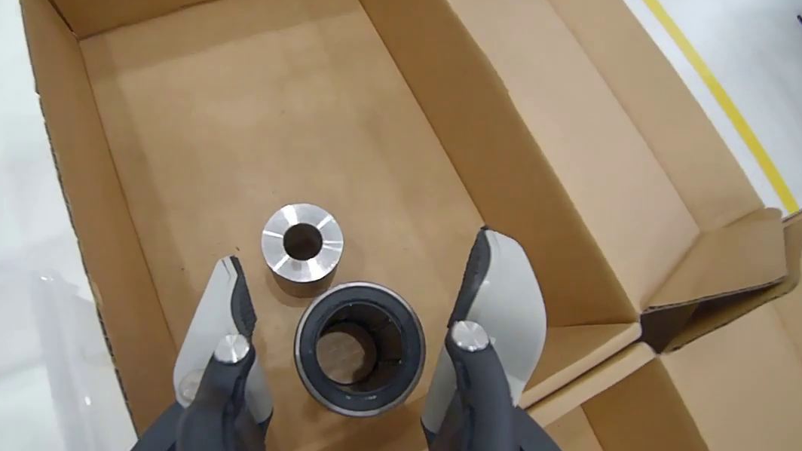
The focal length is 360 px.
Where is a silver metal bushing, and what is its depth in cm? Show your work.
Location: (327, 234)
Opposite edges: (269, 218), (334, 270)
Apparent span = √((334 − 269)² + (270 − 218)²) = 83 px
Physical span ≈ 3.8 cm
Distance = focal length × physical span / apparent span = 360 × 3.8 / 83 = 16.5 cm
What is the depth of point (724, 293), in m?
0.14
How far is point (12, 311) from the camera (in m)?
0.19
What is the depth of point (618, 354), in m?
0.16
